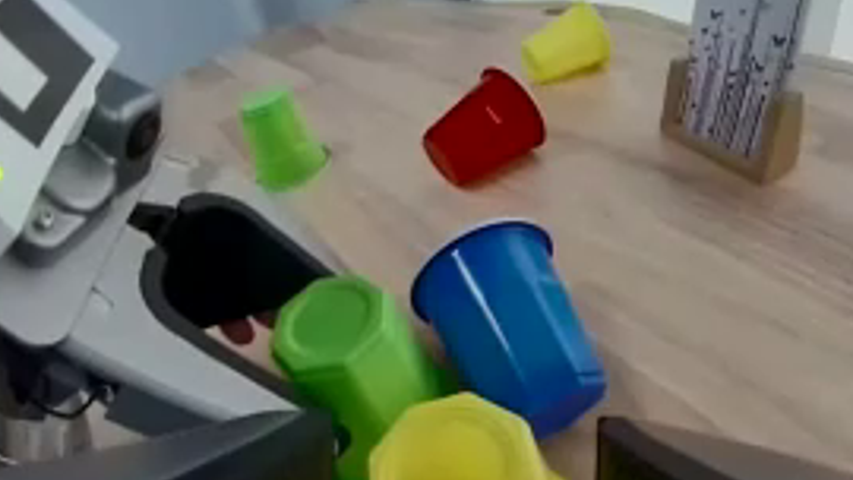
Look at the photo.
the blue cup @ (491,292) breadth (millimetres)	54
